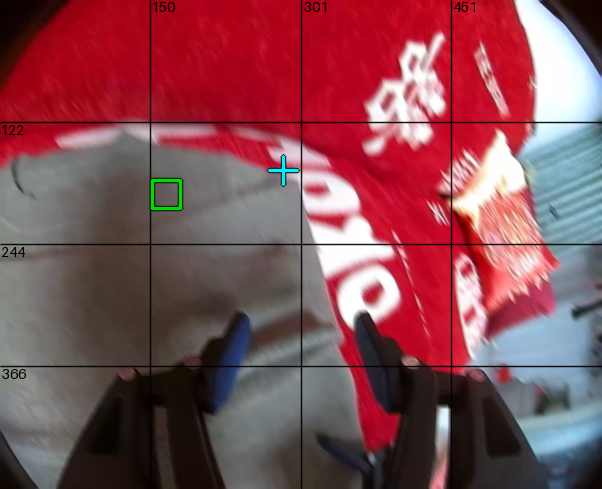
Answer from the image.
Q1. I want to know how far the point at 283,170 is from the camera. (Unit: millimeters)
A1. Roughly 278 mm.

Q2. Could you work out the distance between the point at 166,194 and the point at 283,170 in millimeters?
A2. Roughly 154 mm.

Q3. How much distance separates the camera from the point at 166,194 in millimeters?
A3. Roughly 168 mm.

